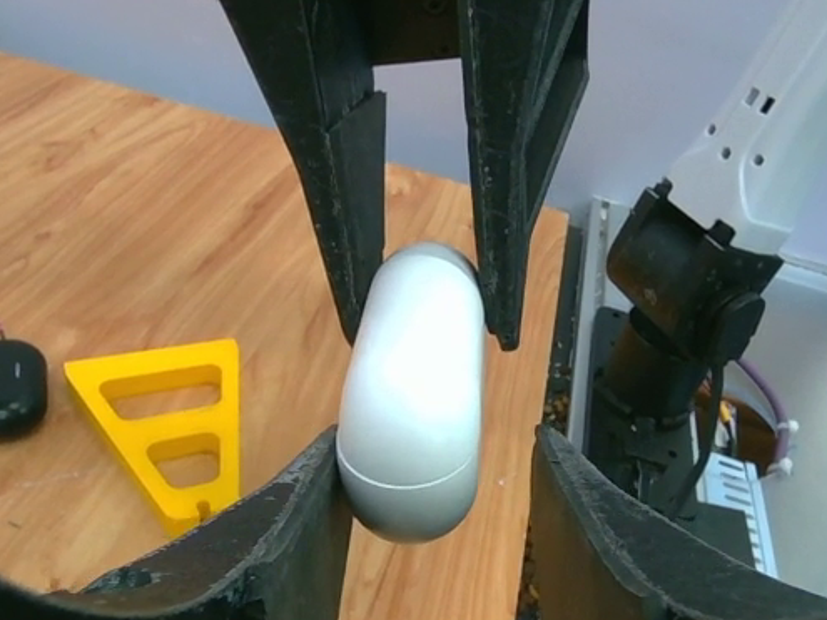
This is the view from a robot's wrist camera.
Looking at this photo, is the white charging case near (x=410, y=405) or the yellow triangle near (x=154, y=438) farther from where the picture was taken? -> The yellow triangle.
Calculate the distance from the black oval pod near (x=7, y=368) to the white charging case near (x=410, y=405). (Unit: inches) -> 13.6 in.
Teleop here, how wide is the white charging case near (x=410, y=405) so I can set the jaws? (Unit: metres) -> 0.023 m.
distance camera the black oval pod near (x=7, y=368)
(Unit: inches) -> 14.8 in.
